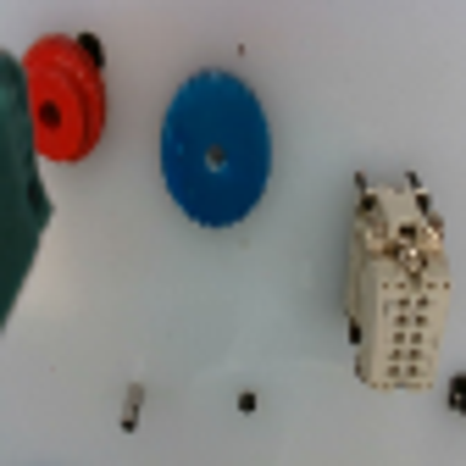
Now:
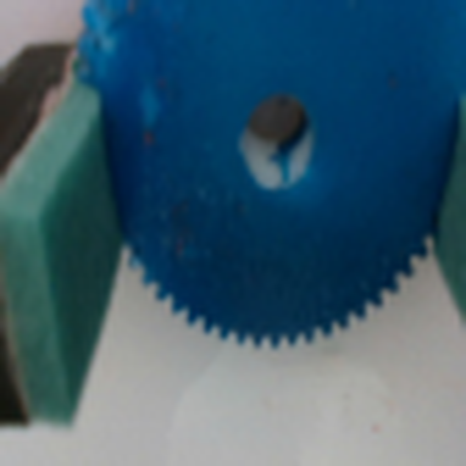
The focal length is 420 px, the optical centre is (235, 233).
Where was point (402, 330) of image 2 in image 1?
out of view
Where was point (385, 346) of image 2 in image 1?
out of view
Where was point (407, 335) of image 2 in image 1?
out of view
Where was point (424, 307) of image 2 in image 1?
out of view
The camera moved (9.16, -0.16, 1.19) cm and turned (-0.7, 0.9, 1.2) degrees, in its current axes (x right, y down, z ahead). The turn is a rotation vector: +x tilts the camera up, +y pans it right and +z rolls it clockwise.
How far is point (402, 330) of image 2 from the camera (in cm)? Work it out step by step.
Match in image 1: out of view, so can't triangulate
Depth ≈ 30.9 cm
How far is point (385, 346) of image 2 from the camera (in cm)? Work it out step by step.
Match in image 1: out of view, so can't triangulate
Depth ≈ 31.3 cm
